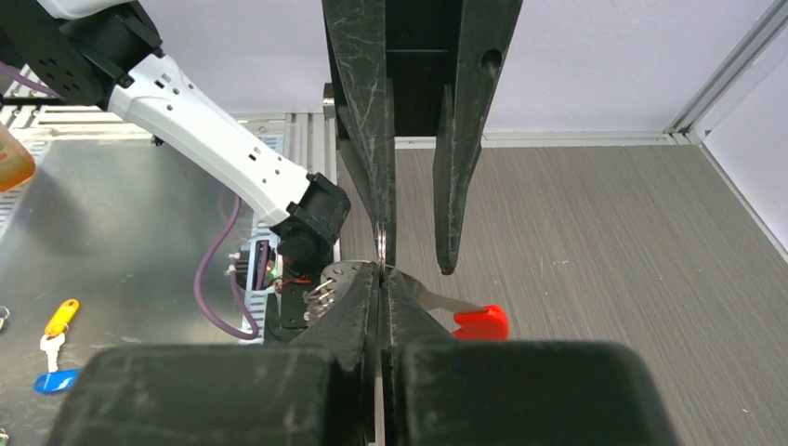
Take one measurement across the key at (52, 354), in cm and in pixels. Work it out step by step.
Real span ≈ 4.1 cm
Edge pixels: (52, 337), (52, 372)
Apparent span = 372 − 337 = 35 px
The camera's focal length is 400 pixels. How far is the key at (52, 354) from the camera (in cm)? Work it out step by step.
Depth = focal length × real span / apparent span = 400 × 4.1 / 35 = 46.9 cm
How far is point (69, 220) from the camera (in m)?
0.575
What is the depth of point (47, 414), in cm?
43.2
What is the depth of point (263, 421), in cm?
3.1
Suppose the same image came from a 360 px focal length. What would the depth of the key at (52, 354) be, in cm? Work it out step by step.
Depth = focal length × real span / apparent span = 360 × 4.1 / 35 = 42.2 cm
